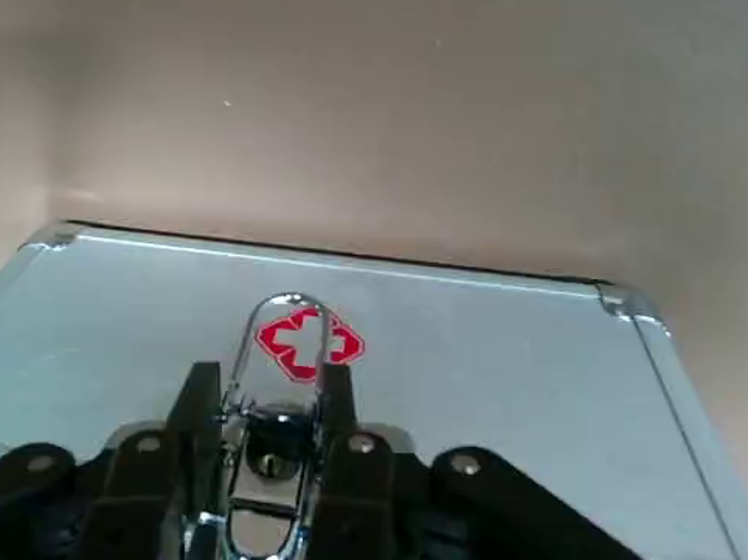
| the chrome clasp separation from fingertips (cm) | 3.0 |
